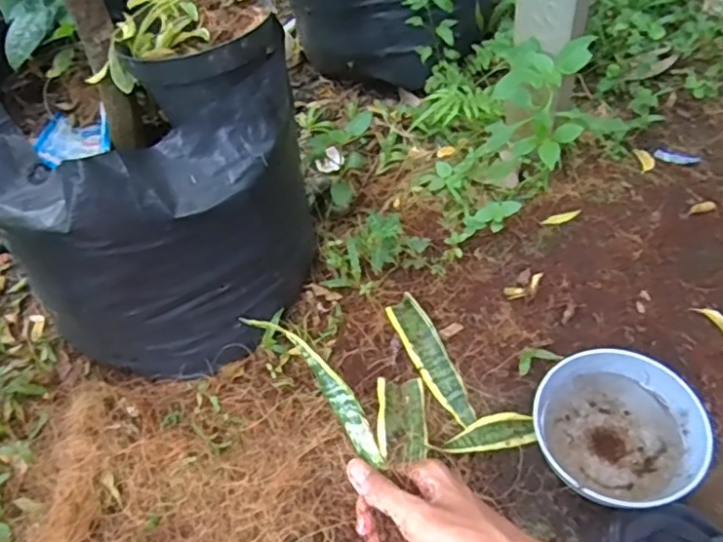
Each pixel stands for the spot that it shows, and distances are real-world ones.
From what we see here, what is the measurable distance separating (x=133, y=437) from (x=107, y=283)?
193 mm

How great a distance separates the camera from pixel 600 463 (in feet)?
2.014

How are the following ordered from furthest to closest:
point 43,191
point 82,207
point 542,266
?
point 542,266 → point 43,191 → point 82,207

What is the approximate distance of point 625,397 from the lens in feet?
2.088

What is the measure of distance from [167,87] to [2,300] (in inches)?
18.74

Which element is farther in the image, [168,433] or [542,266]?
[542,266]

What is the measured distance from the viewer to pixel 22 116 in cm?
66.2

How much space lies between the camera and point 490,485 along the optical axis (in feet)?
2.030

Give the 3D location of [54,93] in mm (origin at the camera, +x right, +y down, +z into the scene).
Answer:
(-354, -205, 685)

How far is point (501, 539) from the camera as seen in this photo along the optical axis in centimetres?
34.0

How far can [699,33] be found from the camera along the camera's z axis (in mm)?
1018

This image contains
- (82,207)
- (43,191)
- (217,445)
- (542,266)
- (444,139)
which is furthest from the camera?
(444,139)

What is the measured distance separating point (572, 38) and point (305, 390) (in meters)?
0.493

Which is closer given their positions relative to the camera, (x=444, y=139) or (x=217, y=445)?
(x=217, y=445)

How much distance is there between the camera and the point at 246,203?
1.897ft

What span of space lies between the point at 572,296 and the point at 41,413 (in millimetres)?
639

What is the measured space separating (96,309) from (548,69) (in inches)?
22.23

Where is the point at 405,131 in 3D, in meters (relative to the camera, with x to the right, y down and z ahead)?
(0.066, -0.212, 0.932)

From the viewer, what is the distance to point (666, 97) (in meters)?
0.960

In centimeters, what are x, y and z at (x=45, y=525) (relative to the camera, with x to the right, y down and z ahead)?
(-30.9, 24.9, 58.1)

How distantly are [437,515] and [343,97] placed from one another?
79.1cm

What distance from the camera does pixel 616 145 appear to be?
2.872 feet

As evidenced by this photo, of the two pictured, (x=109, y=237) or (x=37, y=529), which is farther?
(x=37, y=529)
